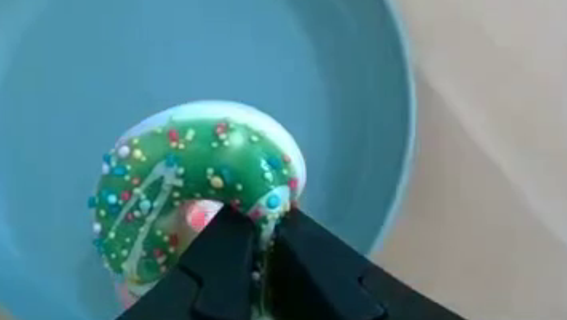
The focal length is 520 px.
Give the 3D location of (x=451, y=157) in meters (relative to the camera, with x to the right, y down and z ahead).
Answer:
(0.054, -0.001, 0.180)

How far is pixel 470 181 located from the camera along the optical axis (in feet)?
0.59

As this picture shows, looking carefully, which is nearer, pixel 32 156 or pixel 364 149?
pixel 364 149

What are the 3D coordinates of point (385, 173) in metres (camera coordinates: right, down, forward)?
(0.031, 0.004, 0.170)

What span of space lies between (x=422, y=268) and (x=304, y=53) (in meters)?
0.08

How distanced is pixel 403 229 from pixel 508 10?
0.08m

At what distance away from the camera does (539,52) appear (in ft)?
0.59

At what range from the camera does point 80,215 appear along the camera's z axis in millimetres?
198

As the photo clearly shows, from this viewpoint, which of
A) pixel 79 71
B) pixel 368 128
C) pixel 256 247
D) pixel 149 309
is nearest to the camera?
pixel 149 309

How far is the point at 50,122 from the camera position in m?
0.20

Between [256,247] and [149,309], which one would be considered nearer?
[149,309]

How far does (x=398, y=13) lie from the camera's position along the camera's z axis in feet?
0.61

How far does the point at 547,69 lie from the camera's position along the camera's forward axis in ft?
0.58

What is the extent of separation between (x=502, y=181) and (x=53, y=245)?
6.46 inches

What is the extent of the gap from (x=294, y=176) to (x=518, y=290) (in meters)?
0.10

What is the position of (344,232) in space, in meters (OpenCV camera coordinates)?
(0.019, 0.023, 0.175)

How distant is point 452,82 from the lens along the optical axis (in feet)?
0.60

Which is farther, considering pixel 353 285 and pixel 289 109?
pixel 289 109

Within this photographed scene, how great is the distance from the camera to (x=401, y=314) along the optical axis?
0.07 metres

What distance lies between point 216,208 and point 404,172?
82 mm

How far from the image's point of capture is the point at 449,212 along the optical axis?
0.588 feet

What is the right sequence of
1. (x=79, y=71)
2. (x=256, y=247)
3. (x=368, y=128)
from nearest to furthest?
(x=256, y=247) → (x=368, y=128) → (x=79, y=71)

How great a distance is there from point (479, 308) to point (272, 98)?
0.10 meters
